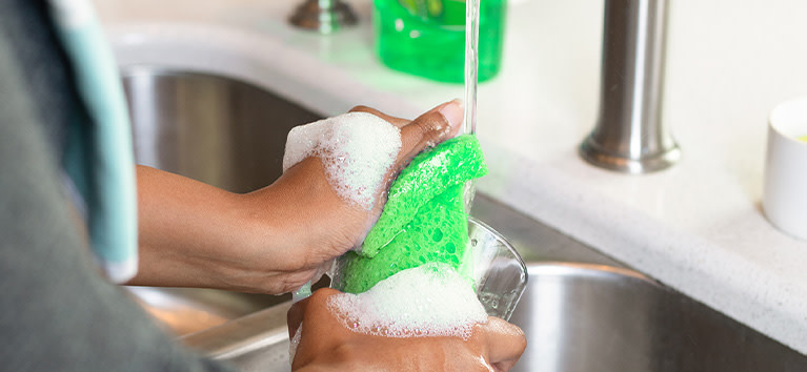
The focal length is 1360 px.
**Okay, and how long is the faucet base at 628,162?
(a) 14.0 centimeters
(b) 6.6 centimeters**
b

**Need to know the nearer one: the green sponge at 418,218 or the faucet base at 628,162.
(a) the green sponge
(b) the faucet base**
a

